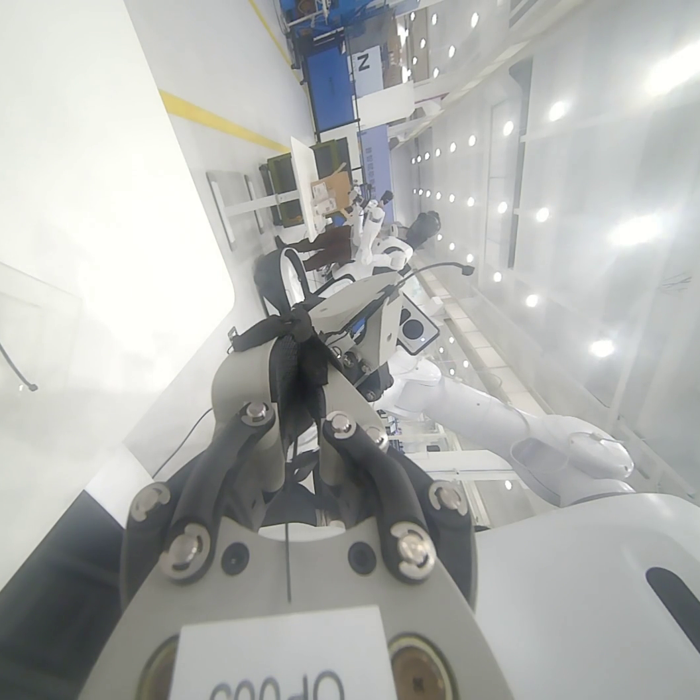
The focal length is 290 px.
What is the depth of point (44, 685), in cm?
46.9
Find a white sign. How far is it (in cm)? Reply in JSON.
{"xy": [364, 63], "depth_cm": 496.4}
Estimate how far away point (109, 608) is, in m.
0.564
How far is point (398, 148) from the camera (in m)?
6.198
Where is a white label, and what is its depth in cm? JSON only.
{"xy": [280, 652], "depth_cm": 4.7}
